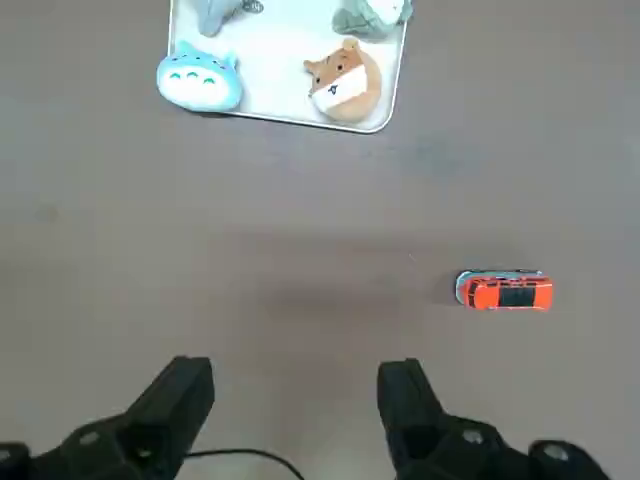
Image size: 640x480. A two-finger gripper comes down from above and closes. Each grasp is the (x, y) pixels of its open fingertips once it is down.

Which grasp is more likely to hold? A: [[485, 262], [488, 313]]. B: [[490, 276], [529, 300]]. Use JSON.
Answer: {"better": "A", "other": "too_narrow"}

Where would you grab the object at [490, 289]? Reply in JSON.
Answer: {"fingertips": [[507, 311], [512, 264]]}

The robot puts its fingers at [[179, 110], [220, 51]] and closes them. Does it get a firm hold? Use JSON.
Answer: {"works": true}

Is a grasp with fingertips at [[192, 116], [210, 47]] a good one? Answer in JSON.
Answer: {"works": true}

